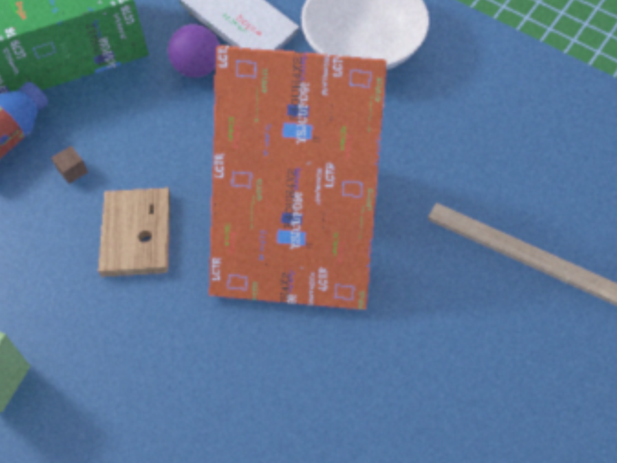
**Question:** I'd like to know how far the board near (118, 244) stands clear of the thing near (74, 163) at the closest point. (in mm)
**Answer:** About 38 mm

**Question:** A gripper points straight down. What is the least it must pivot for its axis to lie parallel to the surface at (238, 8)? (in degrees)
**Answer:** About 80°

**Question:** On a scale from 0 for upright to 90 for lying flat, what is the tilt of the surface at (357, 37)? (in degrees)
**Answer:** About 90°

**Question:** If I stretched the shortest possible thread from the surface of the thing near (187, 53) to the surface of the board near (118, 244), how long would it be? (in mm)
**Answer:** About 138 mm

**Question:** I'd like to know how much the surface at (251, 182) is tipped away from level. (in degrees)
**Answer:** About 49°

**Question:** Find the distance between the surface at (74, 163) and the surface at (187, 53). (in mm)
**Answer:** About 164 mm

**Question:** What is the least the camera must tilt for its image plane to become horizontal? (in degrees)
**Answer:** About 30°

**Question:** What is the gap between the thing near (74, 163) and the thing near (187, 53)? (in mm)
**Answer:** About 139 mm

